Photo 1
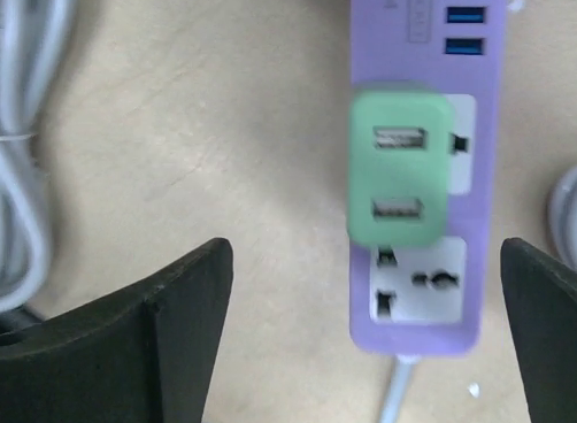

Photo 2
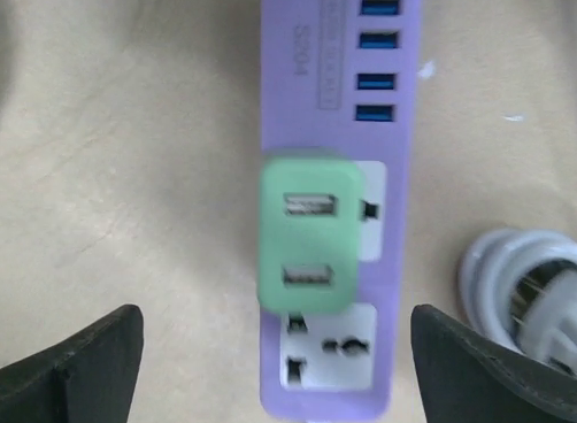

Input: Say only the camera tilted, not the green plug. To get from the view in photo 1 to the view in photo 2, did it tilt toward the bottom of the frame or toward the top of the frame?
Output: toward the top of the frame
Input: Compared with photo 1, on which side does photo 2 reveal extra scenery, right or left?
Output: right
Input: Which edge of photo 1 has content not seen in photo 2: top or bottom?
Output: bottom
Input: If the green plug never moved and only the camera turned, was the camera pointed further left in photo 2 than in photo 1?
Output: no
